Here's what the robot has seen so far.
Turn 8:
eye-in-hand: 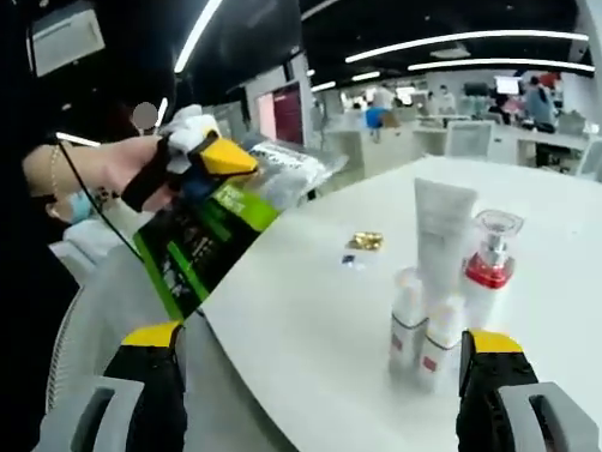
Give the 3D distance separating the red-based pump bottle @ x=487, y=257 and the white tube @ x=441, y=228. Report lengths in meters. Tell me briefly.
About 0.045 m, straight-line.
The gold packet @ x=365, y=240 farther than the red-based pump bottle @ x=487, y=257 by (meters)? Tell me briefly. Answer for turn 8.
Roughly 0.345 m.
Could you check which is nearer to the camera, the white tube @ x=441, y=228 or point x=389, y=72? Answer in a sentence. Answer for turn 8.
That would be the white tube @ x=441, y=228.
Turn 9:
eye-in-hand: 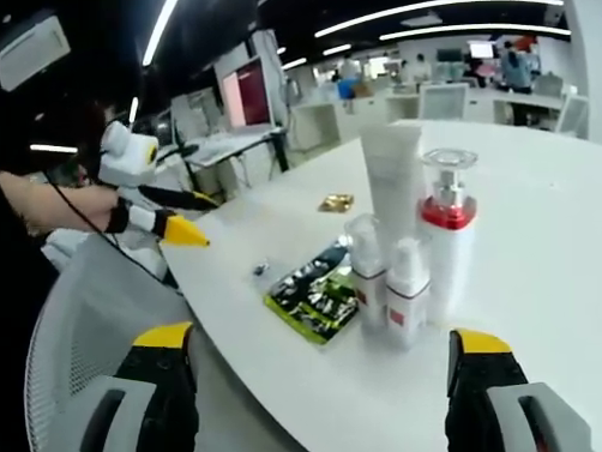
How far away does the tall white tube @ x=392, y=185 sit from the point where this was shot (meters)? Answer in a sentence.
It's roughly 0.185 m from the lens.
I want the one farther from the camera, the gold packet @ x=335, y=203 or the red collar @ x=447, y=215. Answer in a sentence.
The gold packet lies farther out.
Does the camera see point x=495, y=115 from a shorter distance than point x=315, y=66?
Yes.
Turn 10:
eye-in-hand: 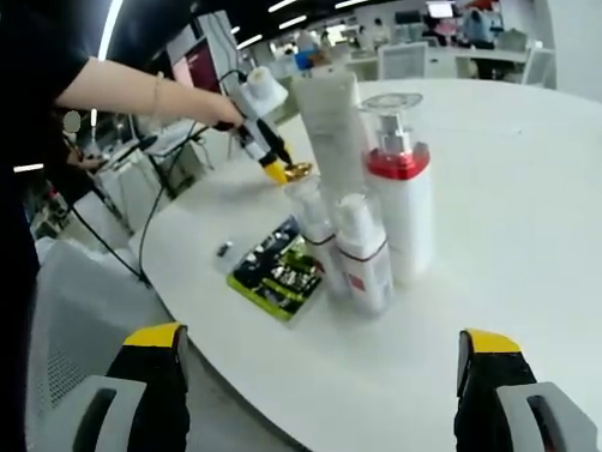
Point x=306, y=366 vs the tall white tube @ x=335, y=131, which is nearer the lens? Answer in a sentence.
The tall white tube @ x=335, y=131 sits closer.
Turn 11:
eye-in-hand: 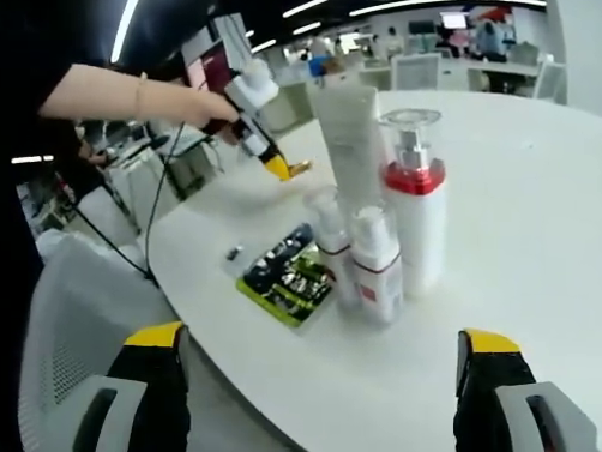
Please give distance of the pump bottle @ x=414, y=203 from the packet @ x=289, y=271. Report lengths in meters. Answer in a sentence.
It comes to 0.182 m.
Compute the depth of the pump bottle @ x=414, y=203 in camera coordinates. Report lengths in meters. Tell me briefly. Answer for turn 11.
0.153 m from the camera.
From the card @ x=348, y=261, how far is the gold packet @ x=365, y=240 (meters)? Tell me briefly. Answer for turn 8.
approx 0.082 m
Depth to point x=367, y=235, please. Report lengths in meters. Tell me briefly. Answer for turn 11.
Around 0.150 m.
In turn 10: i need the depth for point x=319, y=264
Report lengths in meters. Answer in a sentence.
Point x=319, y=264 sits about 0.205 m away.
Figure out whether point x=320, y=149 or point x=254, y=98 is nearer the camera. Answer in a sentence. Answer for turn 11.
Point x=254, y=98 is closer.
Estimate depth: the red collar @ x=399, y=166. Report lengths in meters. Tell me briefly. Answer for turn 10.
Somewhere near 0.145 m.
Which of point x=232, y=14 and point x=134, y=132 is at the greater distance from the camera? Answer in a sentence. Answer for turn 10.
That's point x=232, y=14.
